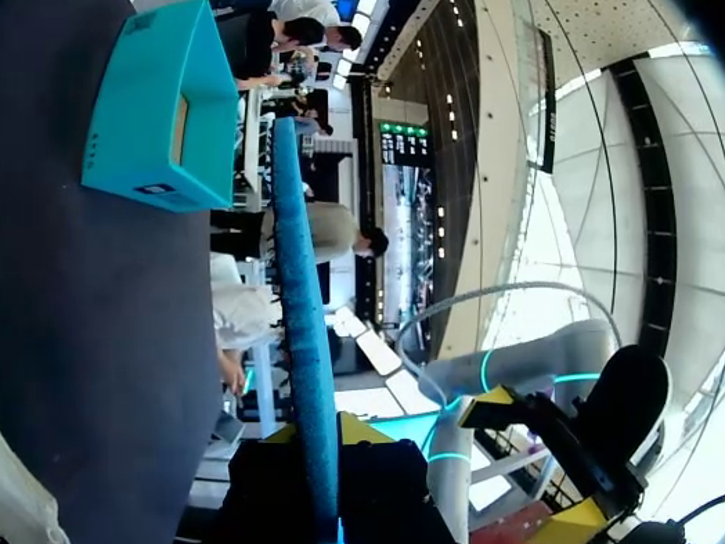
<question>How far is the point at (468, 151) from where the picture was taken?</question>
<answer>I'd say 565.8 cm.</answer>
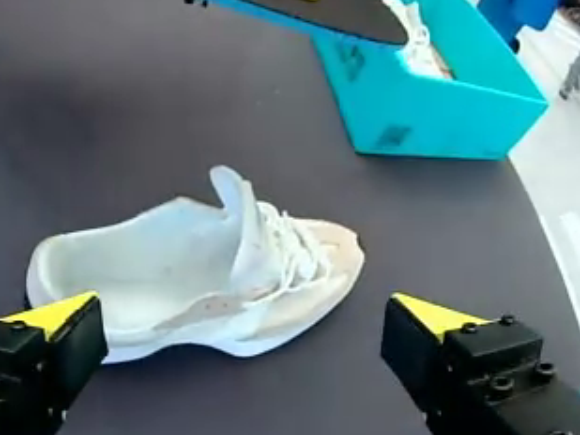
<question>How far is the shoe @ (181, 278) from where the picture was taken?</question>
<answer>I'd say 29.6 cm.</answer>
